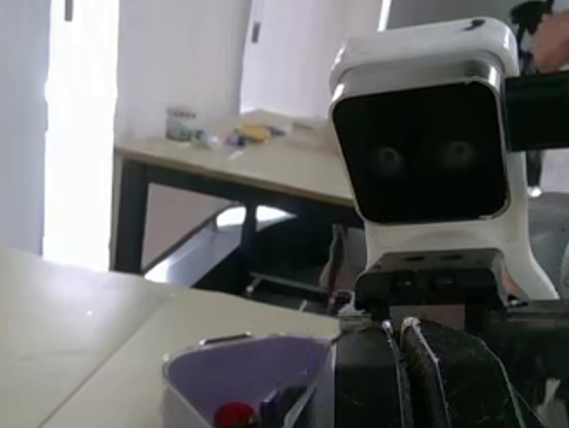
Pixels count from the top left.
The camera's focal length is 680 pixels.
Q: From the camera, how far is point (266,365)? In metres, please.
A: 0.519
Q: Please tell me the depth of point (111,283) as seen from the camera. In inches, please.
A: 30.2
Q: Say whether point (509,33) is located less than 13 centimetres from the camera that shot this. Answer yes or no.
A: No
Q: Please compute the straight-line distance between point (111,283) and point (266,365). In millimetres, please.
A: 307
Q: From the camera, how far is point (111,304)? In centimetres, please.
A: 71.5
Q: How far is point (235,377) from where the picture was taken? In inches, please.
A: 19.9
